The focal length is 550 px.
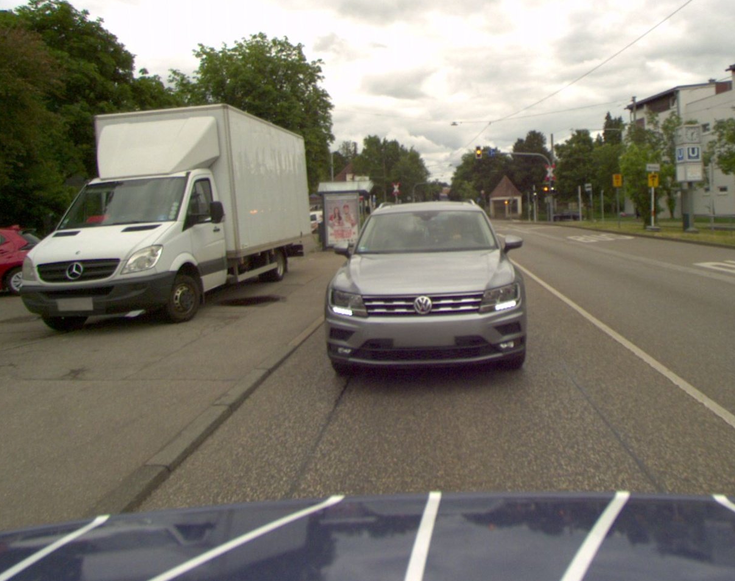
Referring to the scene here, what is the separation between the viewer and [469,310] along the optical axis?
454 cm

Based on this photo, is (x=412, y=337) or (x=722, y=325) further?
(x=722, y=325)

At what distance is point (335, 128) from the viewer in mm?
51551

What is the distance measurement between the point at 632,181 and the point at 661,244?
7.17 meters

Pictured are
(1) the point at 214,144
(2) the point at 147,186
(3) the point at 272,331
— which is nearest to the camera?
(3) the point at 272,331

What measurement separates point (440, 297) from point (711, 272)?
10.5 meters

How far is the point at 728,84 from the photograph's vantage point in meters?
38.0

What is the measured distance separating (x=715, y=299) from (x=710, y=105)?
3903cm

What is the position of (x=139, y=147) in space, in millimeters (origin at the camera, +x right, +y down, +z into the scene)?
(-3597, -2333, 9237)

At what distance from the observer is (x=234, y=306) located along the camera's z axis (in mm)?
10580

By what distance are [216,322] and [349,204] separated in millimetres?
13167

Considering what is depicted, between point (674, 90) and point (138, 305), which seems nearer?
point (138, 305)

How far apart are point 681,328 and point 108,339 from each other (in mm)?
7744

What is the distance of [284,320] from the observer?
29.5 ft

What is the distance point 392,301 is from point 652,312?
537 centimetres

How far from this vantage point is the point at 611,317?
778 centimetres

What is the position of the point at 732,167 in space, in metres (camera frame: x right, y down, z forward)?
(22.82, -7.55, 31.35)

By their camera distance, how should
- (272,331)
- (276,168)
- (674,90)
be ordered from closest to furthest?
(272,331), (276,168), (674,90)

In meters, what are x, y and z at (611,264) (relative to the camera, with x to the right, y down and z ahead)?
(6.93, -0.73, 14.96)

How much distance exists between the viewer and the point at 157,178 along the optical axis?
8754 millimetres

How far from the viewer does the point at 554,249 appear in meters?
20.4

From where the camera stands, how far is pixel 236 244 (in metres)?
9.73
